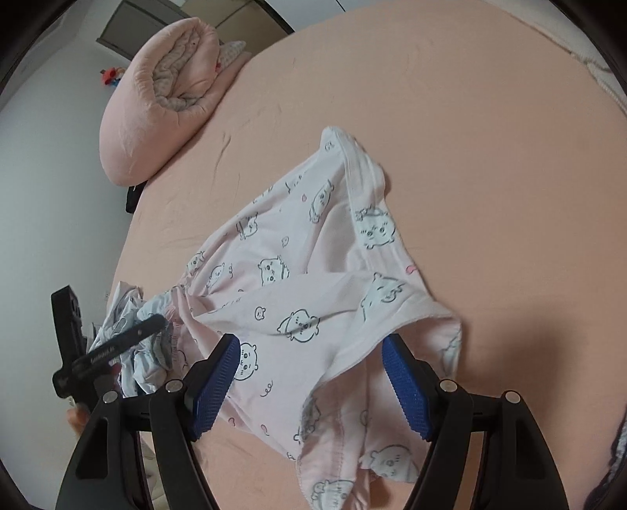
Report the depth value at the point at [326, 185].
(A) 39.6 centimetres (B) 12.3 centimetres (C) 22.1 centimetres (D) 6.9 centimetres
(C) 22.1 centimetres
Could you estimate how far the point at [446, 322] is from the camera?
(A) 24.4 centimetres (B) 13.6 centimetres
(B) 13.6 centimetres
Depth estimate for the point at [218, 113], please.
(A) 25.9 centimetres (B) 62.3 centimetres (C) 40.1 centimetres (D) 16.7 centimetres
(B) 62.3 centimetres
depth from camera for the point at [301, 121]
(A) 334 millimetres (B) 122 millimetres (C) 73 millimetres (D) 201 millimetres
(A) 334 millimetres
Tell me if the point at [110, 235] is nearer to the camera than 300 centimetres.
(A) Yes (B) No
(A) Yes
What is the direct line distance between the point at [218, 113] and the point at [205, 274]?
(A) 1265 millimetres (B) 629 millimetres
(B) 629 millimetres
